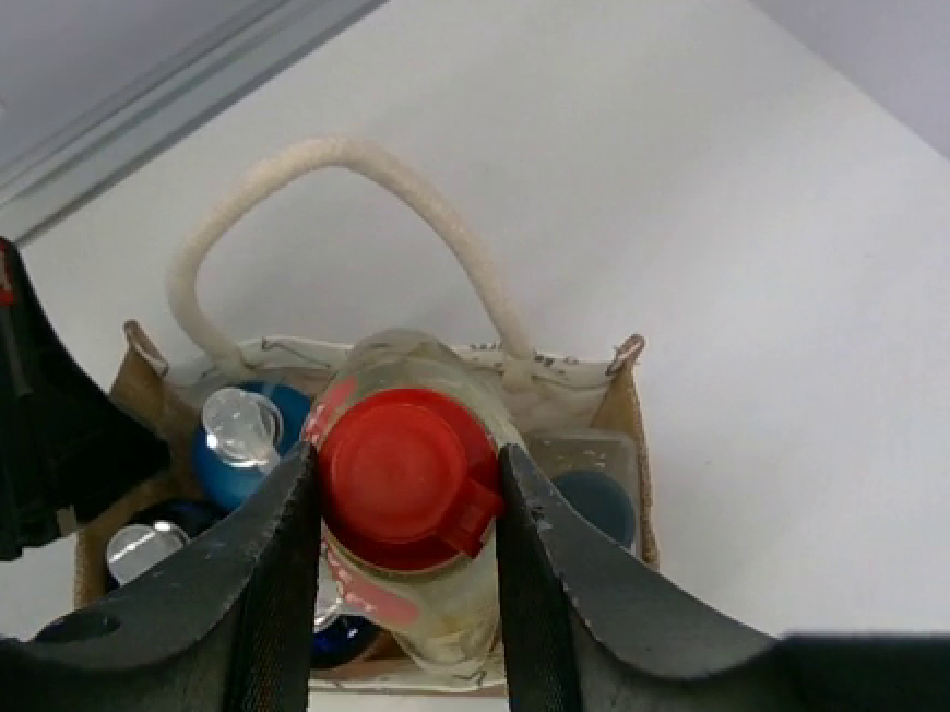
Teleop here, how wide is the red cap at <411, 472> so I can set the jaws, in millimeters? 27
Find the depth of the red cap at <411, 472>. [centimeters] 13.4
